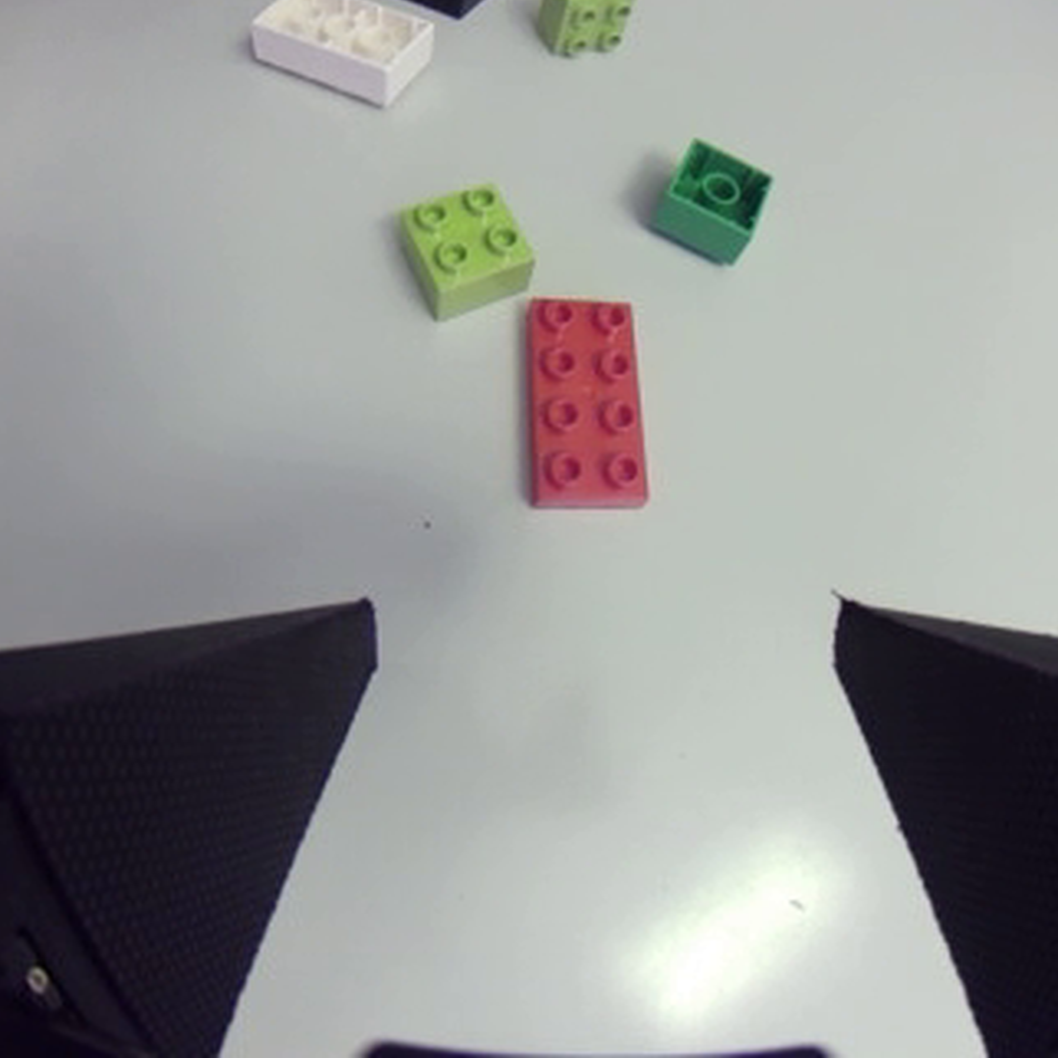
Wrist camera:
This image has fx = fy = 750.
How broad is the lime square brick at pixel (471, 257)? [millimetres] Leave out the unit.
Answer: 32
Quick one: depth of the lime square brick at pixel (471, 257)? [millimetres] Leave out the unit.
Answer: 211
